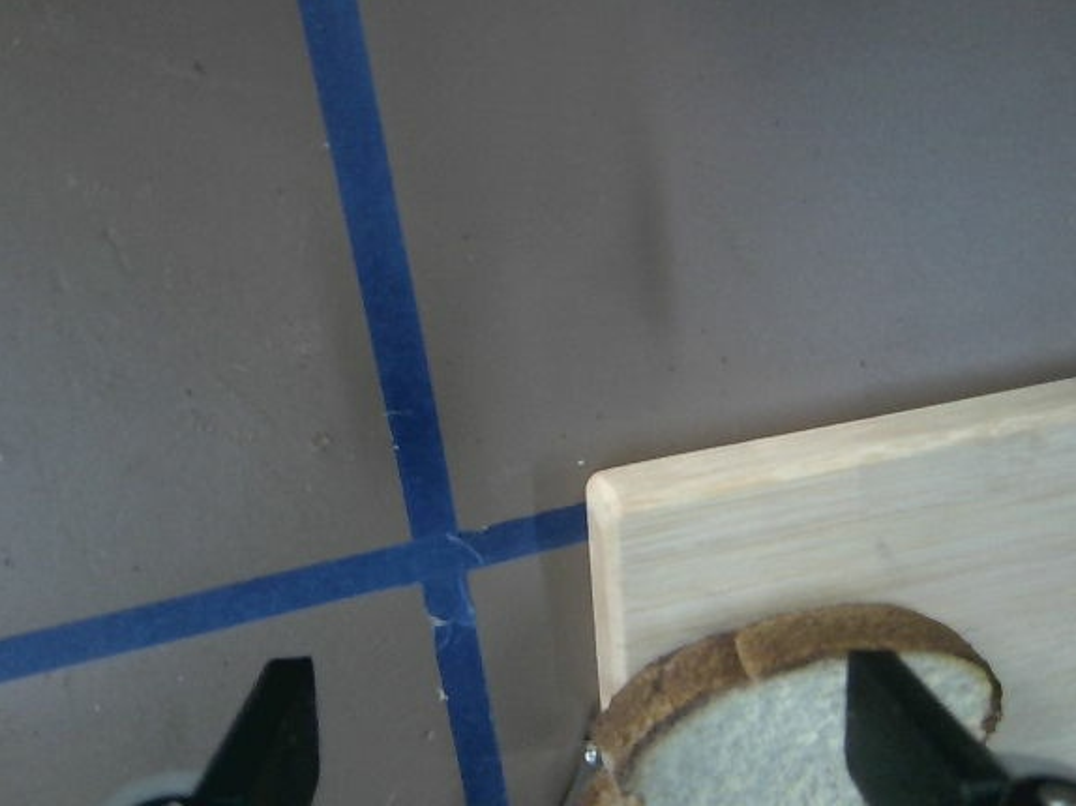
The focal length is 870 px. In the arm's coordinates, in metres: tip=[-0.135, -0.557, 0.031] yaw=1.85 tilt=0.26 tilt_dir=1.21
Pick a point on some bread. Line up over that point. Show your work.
Bread: pixel (733, 720)
Where the gripper would land: (530, 578)
Error right in the picture: about 0.036 m
Error up in the picture: about -0.023 m
Picture right, in the arm's axes = (cos(yaw), sin(yaw)) = (cos(1.85), sin(1.85)) = (-0.276, 0.961)
Picture up, in the arm's axes = (-sin(yaw), cos(yaw)) = (-0.961, -0.276)
Move = error right * picture right + error up * picture up = 0.036 * (-0.276, 0.961) + (-0.023) * (-0.961, -0.276) = (0.012, 0.041) m
Goal = tip + move = (-0.135, -0.557) + (0.012, 0.041) = (-0.123, -0.516) m
Distance to move = sqrt(0.012^2 + 0.041^2) = 0.043 m
Lined up before moving (within 0.02 m)? 0.043 >= 0.02, so no
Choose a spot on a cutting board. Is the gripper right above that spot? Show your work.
Cutting board: pixel (958, 514)
Where the gripper would land: (530, 578)
Error right in the picture: about 0.094 m
Error up in the picture: about 0.012 m
Picture right, in the arm's axes = (cos(yaw), sin(yaw)) = (cos(1.85), sin(1.85)) = (-0.276, 0.961)
Picture up, in the arm's axes = (-sin(yaw), cos(yaw)) = (-0.961, -0.276)
Move = error right * picture right + error up * picture up = 0.094 * (-0.276, 0.961) + 0.012 * (-0.961, -0.276) = (-0.037, 0.087) m
Goal = tip + move = (-0.135, -0.557) + (-0.037, 0.087) = (-0.172, -0.470) m
Distance to move = sqrt((-0.037)^2 + 0.087^2) = 0.095 m
Lined up (within 0.02 m)? 0.095 >= 0.02, so no
